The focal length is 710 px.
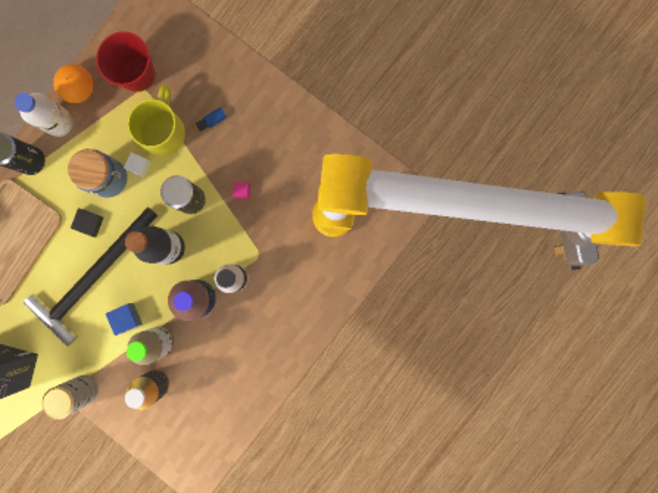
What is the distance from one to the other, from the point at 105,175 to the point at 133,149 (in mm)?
136

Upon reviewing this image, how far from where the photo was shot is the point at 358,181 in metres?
0.78

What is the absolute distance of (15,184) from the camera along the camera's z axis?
4.055 feet

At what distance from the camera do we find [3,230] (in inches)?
48.84

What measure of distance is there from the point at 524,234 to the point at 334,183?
4.332 feet

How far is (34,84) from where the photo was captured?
1.81m

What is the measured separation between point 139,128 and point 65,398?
479mm

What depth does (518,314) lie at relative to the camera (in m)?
1.98

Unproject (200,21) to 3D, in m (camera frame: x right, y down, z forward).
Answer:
(-0.231, -0.407, 1.263)

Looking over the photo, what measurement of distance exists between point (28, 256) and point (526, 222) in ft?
2.84

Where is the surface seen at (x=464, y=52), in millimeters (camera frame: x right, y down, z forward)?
(374, -541, 2005)

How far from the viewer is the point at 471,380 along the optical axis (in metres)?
1.97

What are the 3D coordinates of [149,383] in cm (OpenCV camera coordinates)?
(-29.4, 22.4, 113.4)

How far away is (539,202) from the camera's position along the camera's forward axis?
84.9 cm

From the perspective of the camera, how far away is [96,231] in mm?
1234

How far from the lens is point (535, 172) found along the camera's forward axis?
1995mm
